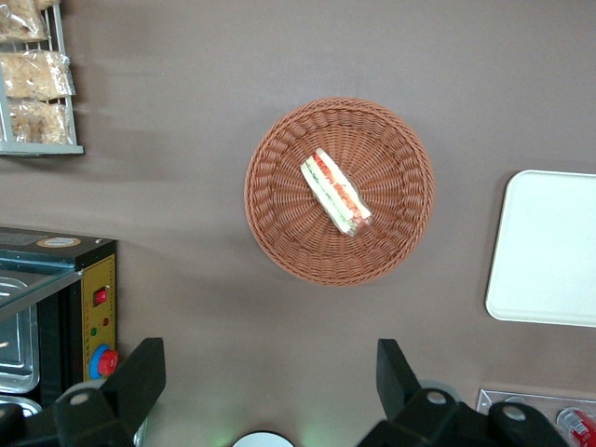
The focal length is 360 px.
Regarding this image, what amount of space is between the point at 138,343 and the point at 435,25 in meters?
0.76

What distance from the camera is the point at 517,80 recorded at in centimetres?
56.8

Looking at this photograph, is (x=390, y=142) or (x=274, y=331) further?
(x=274, y=331)

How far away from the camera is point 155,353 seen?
0.14 m

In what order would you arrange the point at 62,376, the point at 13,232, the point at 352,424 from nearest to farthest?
1. the point at 62,376
2. the point at 13,232
3. the point at 352,424

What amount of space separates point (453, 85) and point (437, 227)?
0.762ft

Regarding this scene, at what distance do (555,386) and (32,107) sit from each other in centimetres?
102.9

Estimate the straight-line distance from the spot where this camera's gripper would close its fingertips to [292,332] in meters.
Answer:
0.53

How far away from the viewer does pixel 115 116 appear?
23.71 inches

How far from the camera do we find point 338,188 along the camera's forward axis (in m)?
0.53

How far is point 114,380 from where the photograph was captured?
0.376 ft

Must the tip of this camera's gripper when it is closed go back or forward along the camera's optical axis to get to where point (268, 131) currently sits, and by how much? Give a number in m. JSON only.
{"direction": "forward", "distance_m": 0.383}

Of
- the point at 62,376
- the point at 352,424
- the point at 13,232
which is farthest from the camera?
the point at 352,424

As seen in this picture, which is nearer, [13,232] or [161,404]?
[13,232]

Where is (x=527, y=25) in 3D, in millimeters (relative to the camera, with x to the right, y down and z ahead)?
(349, -311, 552)

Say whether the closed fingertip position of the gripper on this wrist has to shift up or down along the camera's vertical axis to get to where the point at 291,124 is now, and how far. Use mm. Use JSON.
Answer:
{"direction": "up", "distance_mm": 211}

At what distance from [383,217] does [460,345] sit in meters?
0.29

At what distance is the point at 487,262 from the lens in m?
0.63

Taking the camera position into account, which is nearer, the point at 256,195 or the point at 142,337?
the point at 256,195

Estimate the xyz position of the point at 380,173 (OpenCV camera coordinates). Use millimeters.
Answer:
(131, -90, 593)

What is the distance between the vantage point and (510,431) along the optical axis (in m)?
0.09

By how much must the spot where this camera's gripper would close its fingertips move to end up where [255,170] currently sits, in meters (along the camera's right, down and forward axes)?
(-0.058, -0.142, 0.399)

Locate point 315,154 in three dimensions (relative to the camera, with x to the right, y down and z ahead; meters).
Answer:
(0.023, -0.117, 0.571)

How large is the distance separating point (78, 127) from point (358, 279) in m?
0.54

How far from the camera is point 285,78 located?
1.906 ft

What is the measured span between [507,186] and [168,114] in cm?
57.8

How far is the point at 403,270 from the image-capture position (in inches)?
25.08
